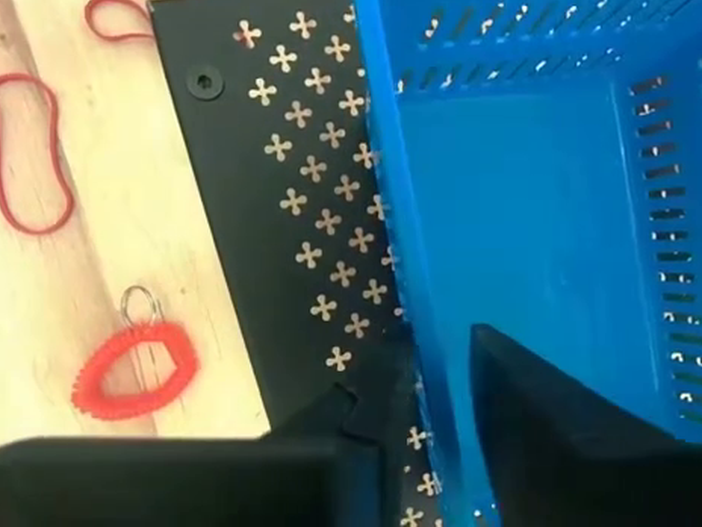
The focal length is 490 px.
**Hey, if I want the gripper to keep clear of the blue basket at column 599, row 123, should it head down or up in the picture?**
down

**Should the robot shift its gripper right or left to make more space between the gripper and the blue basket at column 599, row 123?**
left

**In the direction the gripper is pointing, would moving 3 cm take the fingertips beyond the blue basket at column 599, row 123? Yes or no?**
no

